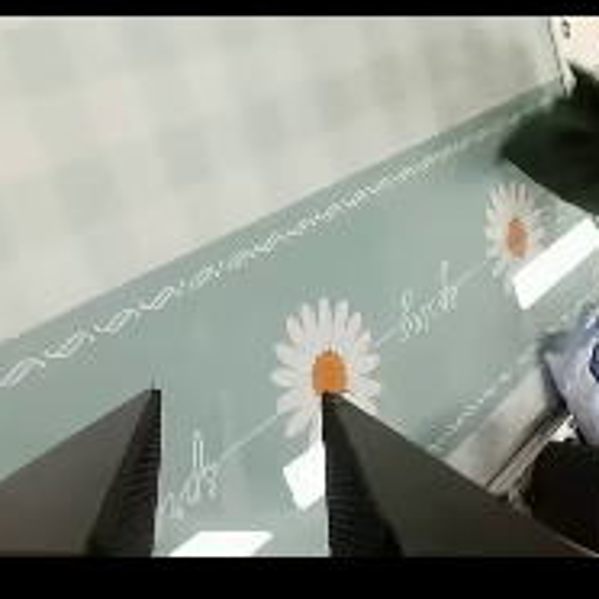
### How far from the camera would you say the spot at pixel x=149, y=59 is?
I'd estimate 19.0 inches.

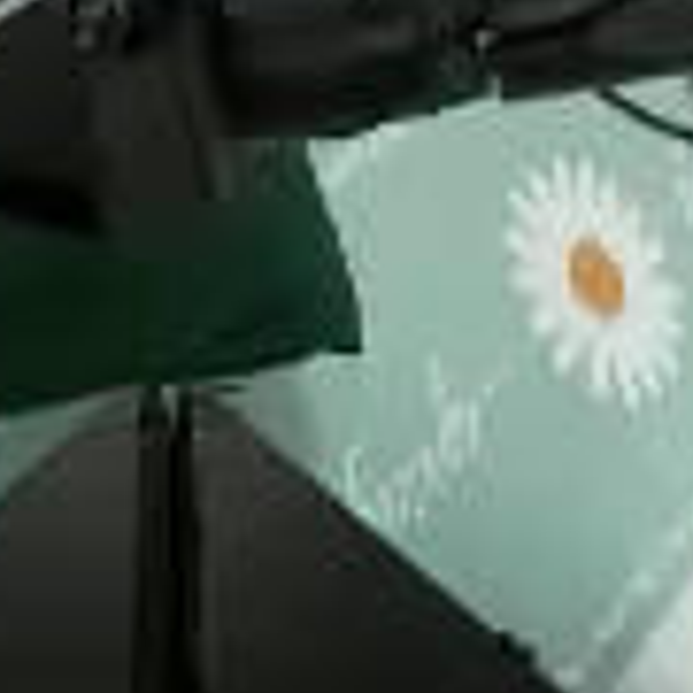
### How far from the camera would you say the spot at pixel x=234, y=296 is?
I'd estimate 26.8 inches.

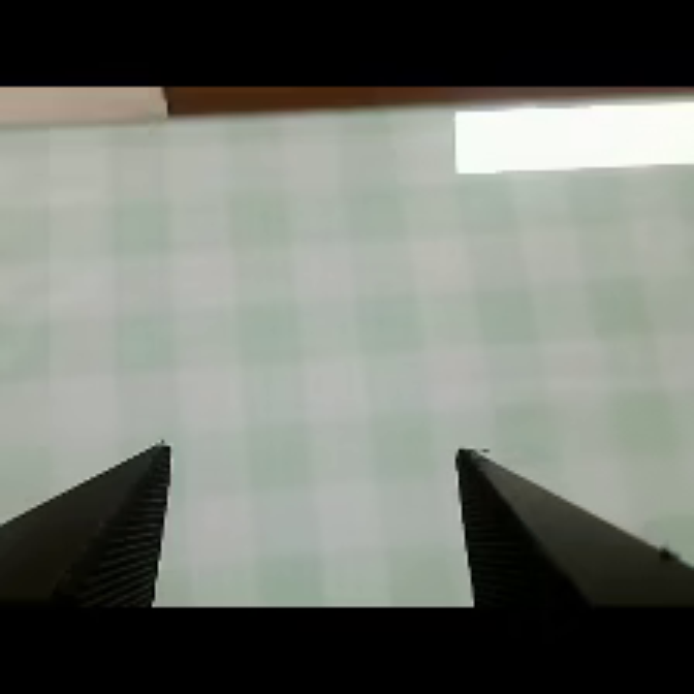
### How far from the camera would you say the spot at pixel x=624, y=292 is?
I'd estimate 19.4 inches.

